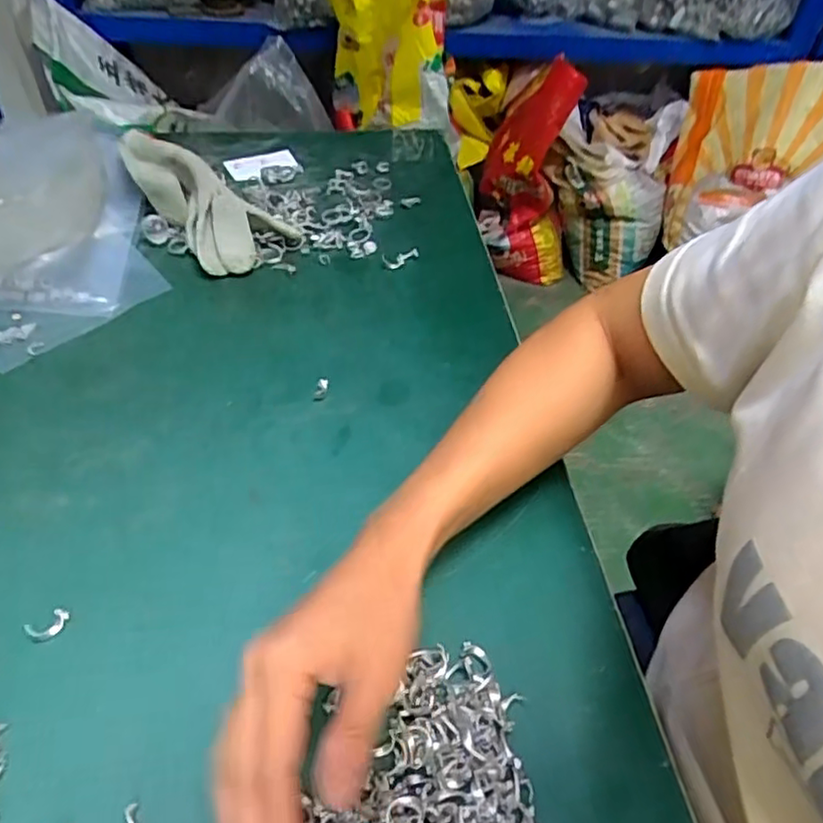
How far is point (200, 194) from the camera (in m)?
0.565
